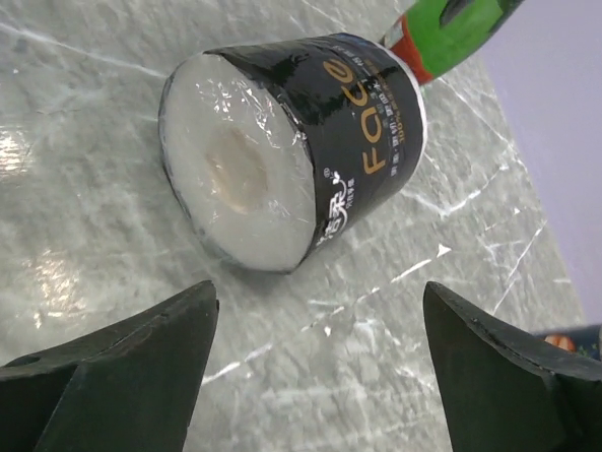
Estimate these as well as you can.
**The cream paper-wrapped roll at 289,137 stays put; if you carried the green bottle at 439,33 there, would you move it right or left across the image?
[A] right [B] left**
B

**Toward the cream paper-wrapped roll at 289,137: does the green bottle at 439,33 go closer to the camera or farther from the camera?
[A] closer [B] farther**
A

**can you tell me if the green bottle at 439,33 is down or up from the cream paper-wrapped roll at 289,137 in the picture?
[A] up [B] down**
A

